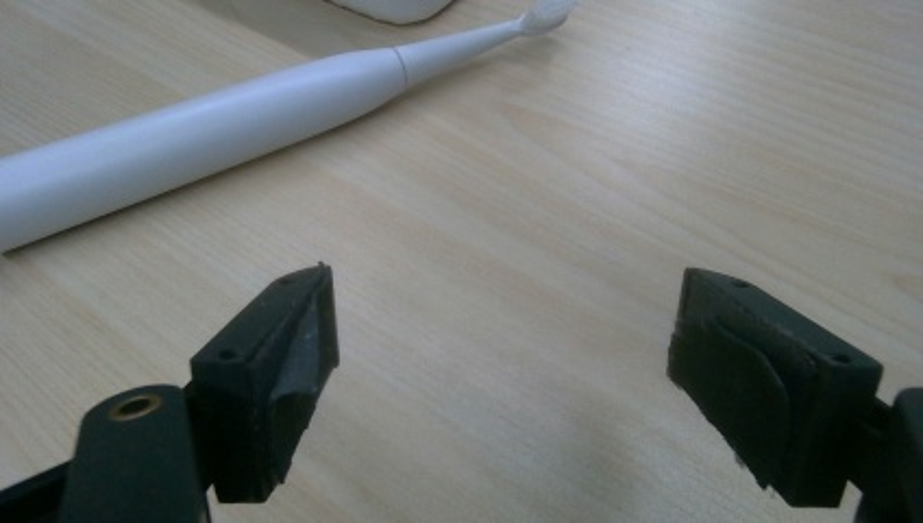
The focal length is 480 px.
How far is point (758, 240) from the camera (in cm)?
16.4
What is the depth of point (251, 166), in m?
0.171
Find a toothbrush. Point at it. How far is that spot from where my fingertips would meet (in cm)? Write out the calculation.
Where the fingertips would meet: at (498, 288), depth ≈ 11.2 cm
Toothbrush: at (216, 120), depth ≈ 15.9 cm
Ahead = object depth - fingertip depth = 15.9 - 11.2 = 4.7 cm
Right of the fingertips ≈ -9.1 cm
Down from the fingertips ≈ -5.4 cm
Total distance = √(ahead² + right² + down²) = √(4.7² + (-9.1)² + (-5.4)²) = 11.6 cm
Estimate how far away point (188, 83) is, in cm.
19.3
